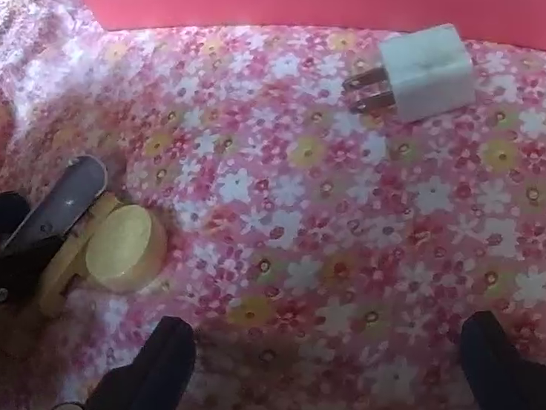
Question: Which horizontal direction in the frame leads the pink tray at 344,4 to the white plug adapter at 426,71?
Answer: right

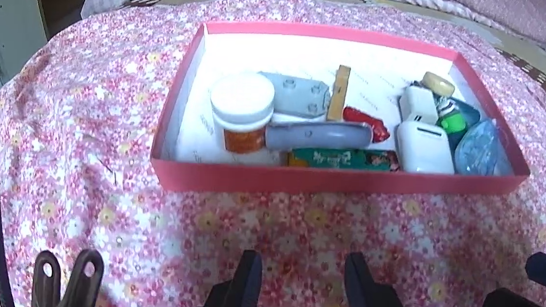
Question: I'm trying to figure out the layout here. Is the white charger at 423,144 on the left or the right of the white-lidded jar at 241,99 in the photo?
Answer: right

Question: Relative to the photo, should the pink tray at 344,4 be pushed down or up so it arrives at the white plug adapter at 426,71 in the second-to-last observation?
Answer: down

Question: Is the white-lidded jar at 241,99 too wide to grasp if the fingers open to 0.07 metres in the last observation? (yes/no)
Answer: no

